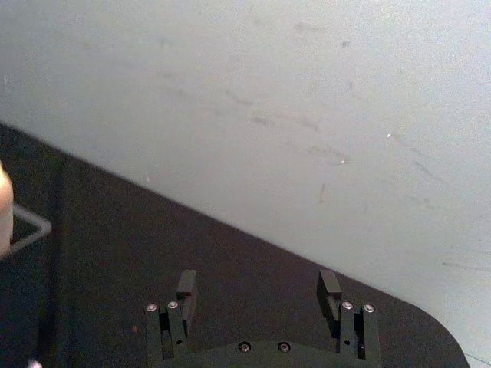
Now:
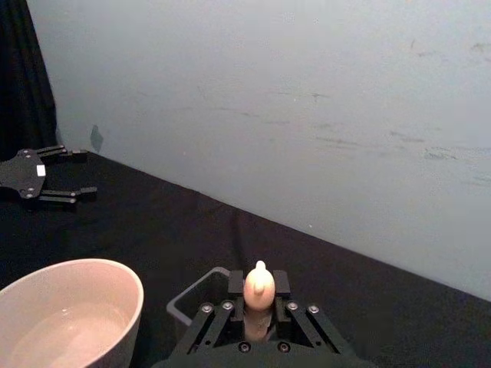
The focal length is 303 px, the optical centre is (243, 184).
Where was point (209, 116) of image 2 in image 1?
[38, 39]
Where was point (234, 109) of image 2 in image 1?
[69, 35]
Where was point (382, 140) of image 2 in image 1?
[217, 98]
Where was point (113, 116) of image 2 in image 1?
out of view
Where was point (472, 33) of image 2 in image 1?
[294, 11]
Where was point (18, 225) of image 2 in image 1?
out of view
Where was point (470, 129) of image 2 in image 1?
[286, 99]
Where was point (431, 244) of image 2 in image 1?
[248, 200]
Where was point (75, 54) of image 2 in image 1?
out of view
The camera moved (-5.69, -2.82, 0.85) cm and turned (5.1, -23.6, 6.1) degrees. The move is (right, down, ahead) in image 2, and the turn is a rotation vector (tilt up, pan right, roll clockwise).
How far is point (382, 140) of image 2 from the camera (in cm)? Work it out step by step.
Match in image 1: (217, 98)
Lens distortion: small
Corrected for the turn = (217, 98) rotated by (-5.1, 23.6, -6.1) degrees = (336, 120)
Disparity in x = 336 - 382 = -46 px
Pixels from centre = 336 - 243 = 93 px
Depth = (focal length · move right - pixels from centre · move ahead) / disparity = (303 · (-5.69) - 93 · 0.85) / (-46) = (-1724.07 - 79.05) / (-46) = -1803.12 / (-46) = 39.2 cm
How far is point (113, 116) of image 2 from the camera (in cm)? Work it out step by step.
Match in image 1: out of view, so can't triangulate
Estimated depth ≈ 72.1 cm
